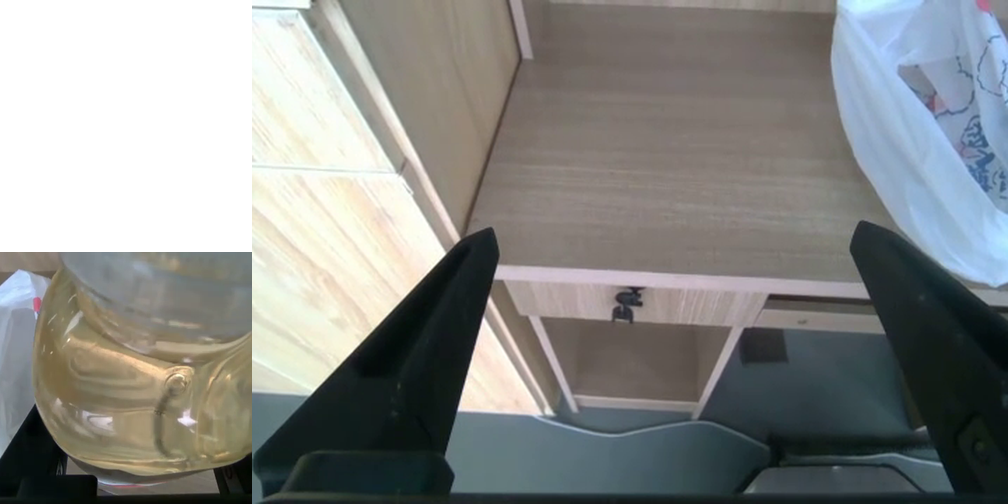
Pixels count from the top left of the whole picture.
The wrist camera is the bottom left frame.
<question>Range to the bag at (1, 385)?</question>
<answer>466 mm.</answer>
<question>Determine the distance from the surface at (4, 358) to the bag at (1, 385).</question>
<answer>59 mm.</answer>
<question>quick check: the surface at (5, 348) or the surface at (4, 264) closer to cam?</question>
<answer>The surface at (5, 348).</answer>
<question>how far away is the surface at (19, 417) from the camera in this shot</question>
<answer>463 mm.</answer>
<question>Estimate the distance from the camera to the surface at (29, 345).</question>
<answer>514 mm.</answer>
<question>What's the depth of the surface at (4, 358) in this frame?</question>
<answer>472 mm.</answer>
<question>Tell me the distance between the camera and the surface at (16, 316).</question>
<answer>487 mm.</answer>
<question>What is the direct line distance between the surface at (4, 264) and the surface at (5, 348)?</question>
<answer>307 mm.</answer>
